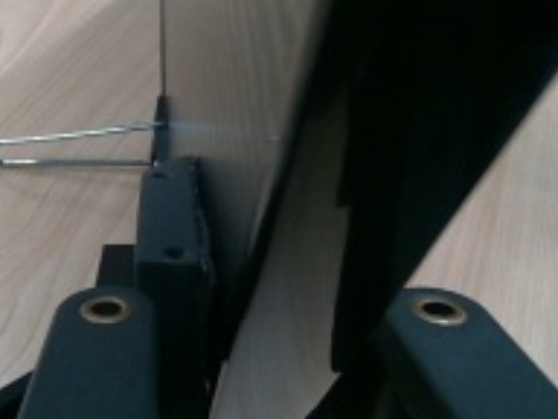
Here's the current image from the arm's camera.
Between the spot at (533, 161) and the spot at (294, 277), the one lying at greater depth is the spot at (533, 161).
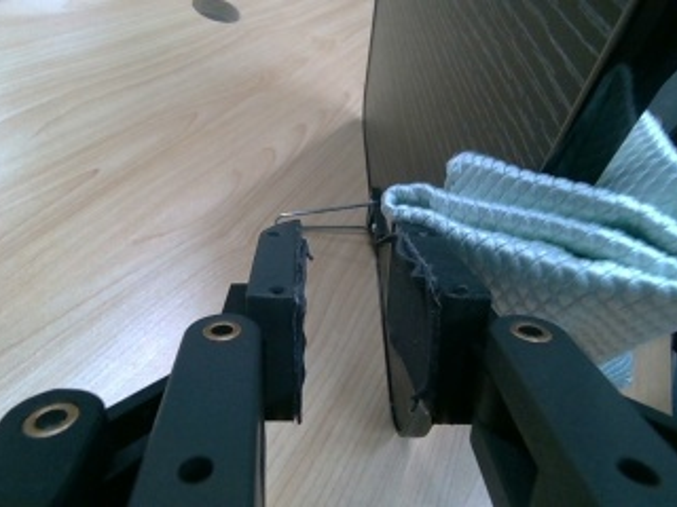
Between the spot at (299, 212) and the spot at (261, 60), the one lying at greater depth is the spot at (261, 60).
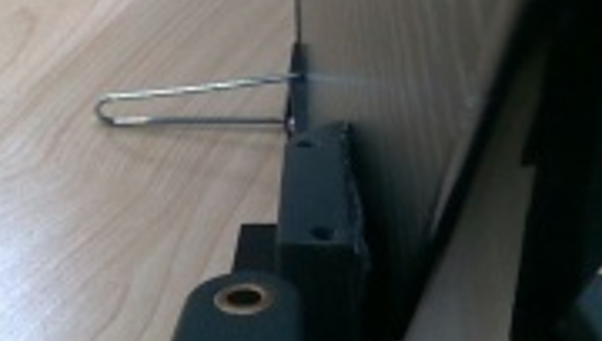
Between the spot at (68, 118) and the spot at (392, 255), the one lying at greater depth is the spot at (68, 118).
